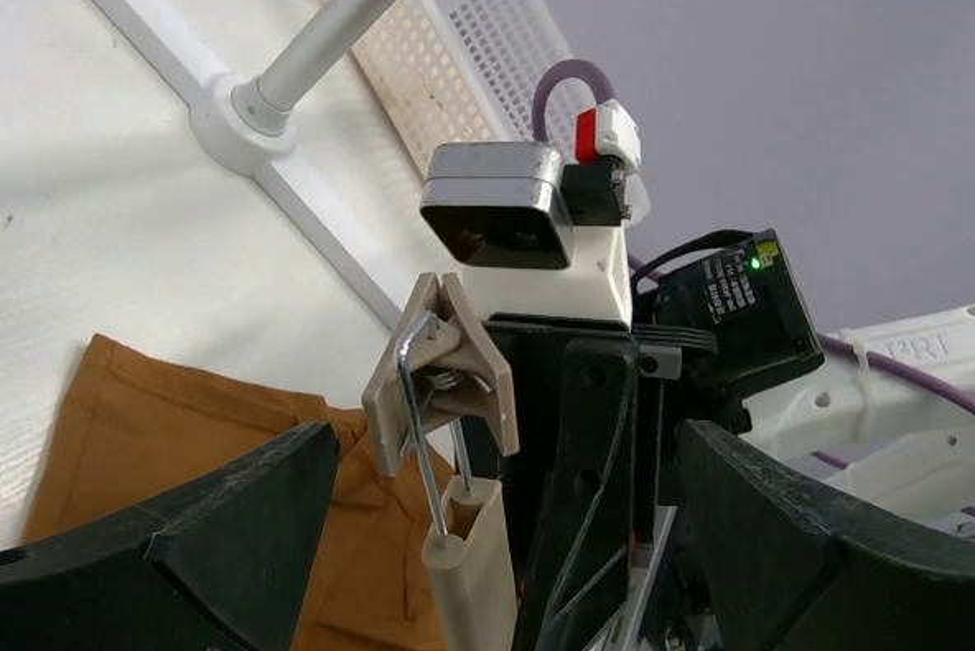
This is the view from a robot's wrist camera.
[INFO] the white basket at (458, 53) left or right of hand: left
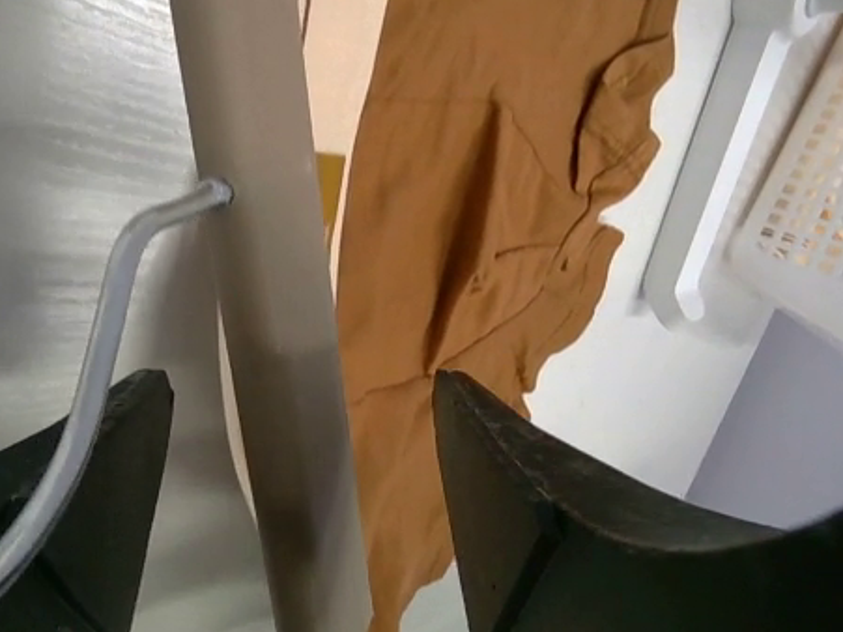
[INFO] the white basket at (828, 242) left or right of hand: right
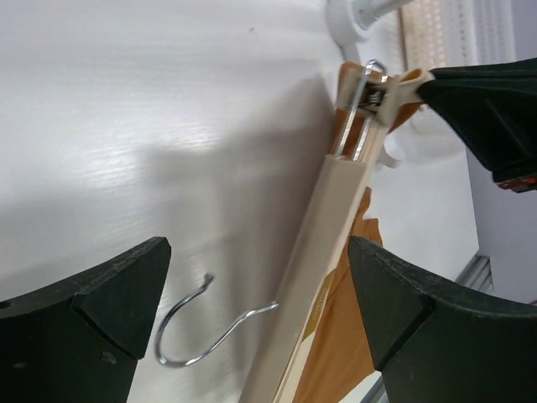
[INFO] the metal clip at (169, 363) left or right of hand: left
